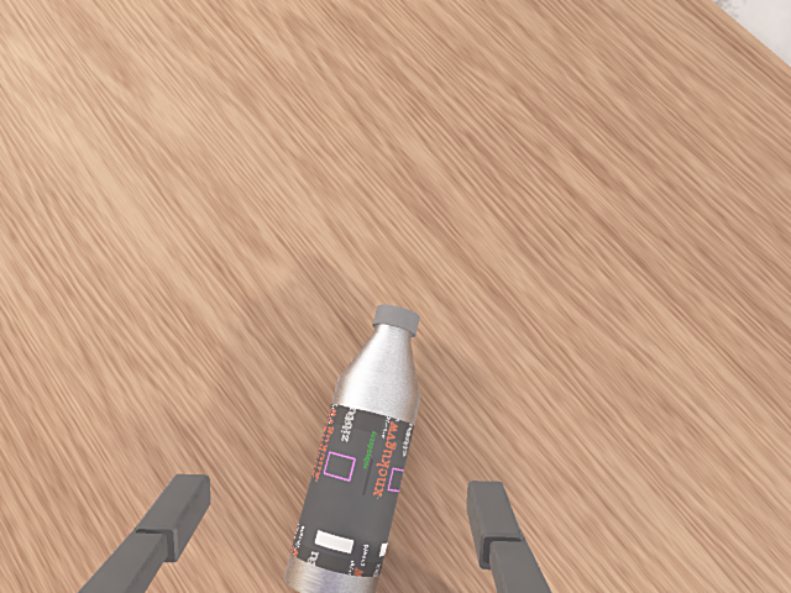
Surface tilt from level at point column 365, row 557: 39°
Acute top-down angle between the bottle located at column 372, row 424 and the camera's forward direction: 14°
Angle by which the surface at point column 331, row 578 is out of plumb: 86°
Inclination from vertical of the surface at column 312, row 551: 62°
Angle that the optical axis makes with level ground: 74°
